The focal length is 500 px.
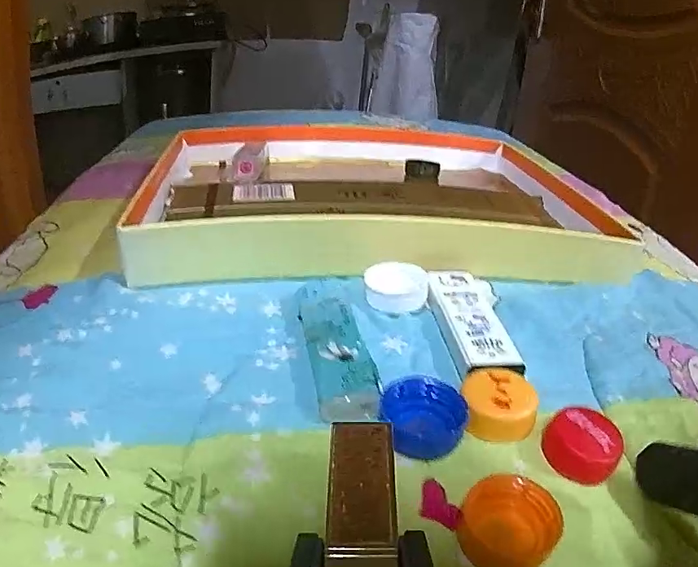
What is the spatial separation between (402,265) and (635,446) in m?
0.138

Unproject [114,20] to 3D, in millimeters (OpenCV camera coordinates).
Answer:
(-853, -1052, 1557)

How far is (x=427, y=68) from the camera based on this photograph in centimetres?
154.4

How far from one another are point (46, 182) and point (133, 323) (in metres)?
1.992

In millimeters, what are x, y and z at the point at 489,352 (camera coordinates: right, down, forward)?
(57, 26, 195)

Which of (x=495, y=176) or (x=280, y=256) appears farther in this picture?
(x=495, y=176)

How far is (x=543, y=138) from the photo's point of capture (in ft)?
3.765

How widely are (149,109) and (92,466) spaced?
187.7cm

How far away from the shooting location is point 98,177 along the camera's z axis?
41.2 centimetres

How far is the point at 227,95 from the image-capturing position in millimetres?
2109

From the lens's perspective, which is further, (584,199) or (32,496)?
(584,199)

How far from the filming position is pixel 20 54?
11.52 inches

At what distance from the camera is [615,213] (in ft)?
1.494

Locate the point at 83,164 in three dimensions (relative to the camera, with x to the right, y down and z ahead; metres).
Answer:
(-1.047, -0.542, 1.789)

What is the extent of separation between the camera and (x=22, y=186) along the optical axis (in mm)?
319

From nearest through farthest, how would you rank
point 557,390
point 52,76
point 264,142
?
point 557,390 < point 264,142 < point 52,76

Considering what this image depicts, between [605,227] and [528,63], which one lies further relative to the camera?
[528,63]

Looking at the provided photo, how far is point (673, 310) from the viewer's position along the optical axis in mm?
278

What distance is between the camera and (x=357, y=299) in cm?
24.2

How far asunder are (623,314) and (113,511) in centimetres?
27.1

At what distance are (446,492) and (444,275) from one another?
0.417ft

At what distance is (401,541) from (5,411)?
0.516 ft

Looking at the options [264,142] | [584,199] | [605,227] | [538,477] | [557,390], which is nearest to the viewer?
[538,477]
